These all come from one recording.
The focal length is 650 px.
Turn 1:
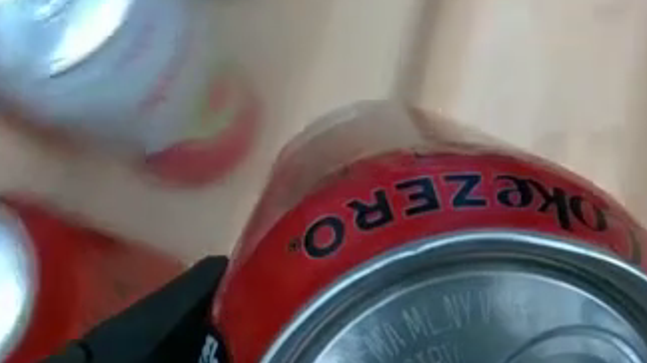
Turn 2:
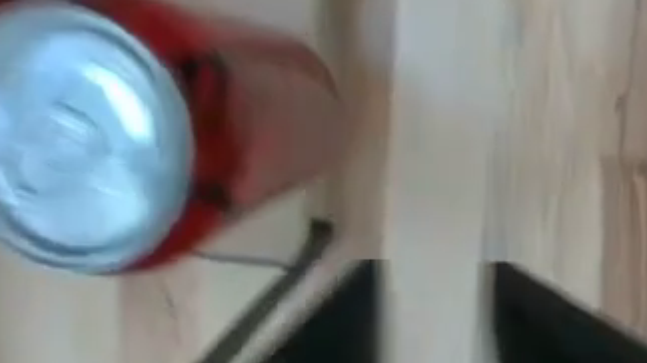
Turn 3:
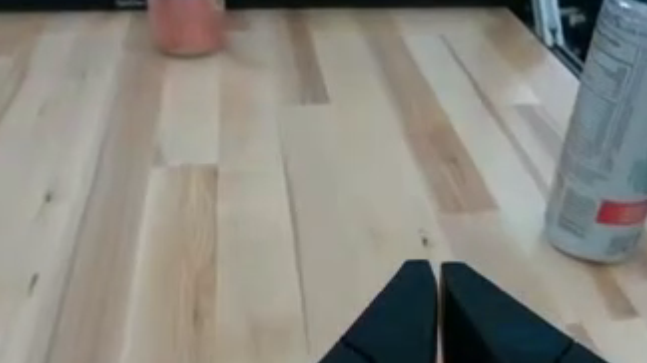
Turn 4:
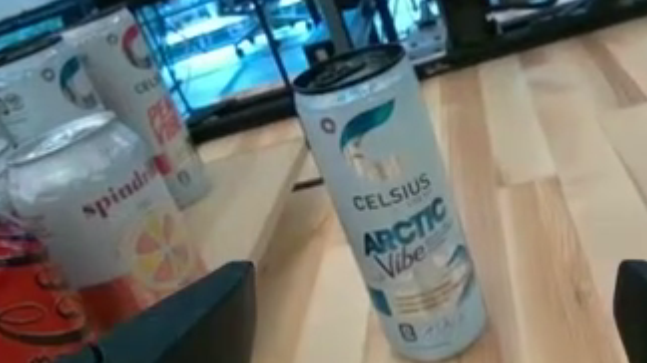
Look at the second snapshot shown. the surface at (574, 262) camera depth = 241 mm
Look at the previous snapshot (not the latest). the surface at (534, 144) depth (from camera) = 470 mm
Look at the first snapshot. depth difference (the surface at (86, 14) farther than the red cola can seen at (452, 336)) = 123 mm
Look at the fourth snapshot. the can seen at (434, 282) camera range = 303 mm
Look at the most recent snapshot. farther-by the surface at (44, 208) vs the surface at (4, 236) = 53 mm
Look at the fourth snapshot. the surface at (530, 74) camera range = 617 mm
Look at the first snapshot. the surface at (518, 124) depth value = 332 mm
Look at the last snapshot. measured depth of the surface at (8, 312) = 229 mm
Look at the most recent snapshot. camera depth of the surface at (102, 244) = 302 mm
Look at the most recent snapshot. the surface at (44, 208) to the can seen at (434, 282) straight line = 178 mm
